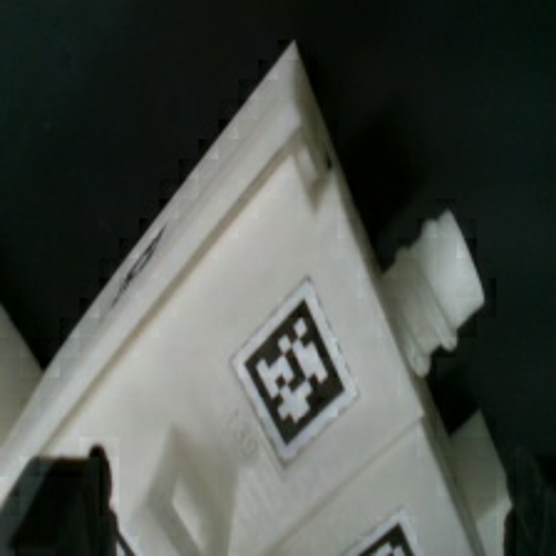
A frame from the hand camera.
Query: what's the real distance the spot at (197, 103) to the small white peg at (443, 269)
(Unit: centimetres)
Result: approx. 9.1 cm
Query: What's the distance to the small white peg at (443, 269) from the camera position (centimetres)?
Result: approx. 11.6 cm
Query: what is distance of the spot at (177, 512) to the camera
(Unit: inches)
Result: approx. 4.1 in
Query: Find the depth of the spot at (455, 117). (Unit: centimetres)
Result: approx. 14.3 cm
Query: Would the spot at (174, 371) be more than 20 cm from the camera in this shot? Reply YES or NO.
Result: NO
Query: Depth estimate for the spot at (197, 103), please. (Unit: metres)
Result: approx. 0.145 m
